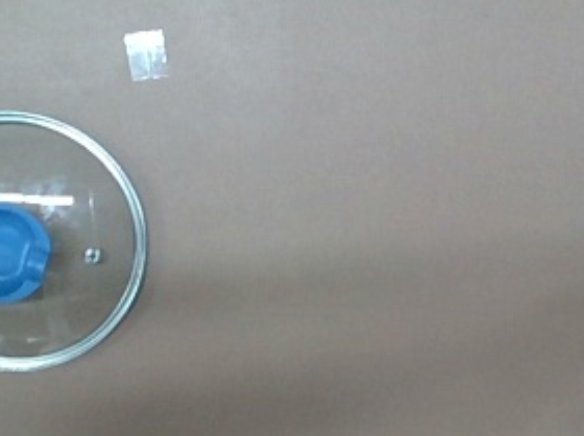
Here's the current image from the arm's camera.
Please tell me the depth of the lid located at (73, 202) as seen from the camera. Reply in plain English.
From the viewpoint of this photo, the lid located at (73, 202) is 20.8 in away.
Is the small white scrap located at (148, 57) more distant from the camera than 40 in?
No.
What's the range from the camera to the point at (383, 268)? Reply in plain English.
Looking through the camera, the point at (383, 268) is about 22.2 in away.
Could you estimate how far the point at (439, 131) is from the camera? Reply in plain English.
The distance between the lens and the point at (439, 131) is 21.9 in.
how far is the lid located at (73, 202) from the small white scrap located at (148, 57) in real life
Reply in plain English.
Between the small white scrap located at (148, 57) and the lid located at (73, 202), the distance is 4.2 in.
